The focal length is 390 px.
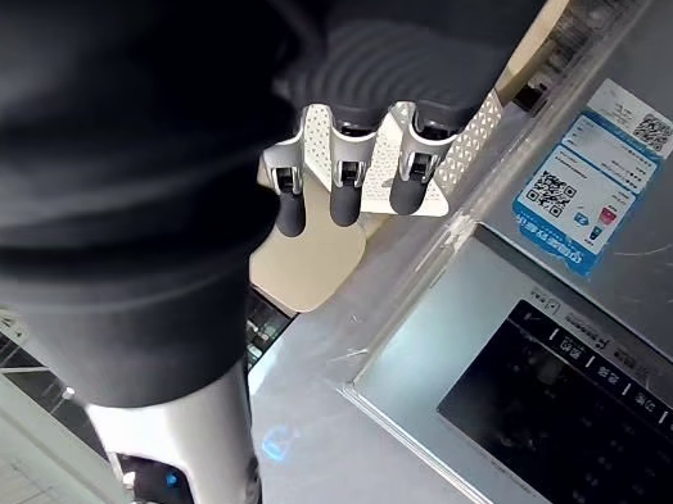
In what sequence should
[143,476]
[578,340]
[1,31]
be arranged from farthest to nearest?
[578,340] > [143,476] > [1,31]

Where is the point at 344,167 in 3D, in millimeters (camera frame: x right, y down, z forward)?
(4, -35, 163)

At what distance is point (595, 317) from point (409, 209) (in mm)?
167

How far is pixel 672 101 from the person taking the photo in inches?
11.28

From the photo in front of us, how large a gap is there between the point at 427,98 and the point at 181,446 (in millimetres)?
81

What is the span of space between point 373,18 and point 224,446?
7.9cm

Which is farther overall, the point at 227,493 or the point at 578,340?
the point at 578,340

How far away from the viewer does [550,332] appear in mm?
248

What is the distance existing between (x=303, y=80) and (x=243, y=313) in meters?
0.041

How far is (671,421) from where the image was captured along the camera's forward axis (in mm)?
234

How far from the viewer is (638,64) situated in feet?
0.982

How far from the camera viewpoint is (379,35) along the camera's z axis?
2.55 inches

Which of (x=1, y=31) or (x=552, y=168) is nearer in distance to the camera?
(x=1, y=31)

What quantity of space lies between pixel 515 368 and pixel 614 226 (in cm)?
12.1

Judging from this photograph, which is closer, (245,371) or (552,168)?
(245,371)

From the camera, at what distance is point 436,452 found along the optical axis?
0.233 metres

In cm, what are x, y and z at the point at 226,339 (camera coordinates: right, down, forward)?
(-1.9, 1.5, 6.5)

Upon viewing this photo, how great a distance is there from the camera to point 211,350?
6.4 centimetres

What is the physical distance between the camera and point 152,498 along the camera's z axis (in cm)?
6.9

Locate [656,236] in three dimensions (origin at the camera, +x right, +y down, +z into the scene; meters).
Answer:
(0.216, -0.010, 0.260)

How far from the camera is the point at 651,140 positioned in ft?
0.915

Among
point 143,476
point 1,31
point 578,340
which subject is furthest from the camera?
point 578,340

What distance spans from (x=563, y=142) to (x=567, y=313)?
0.126 m
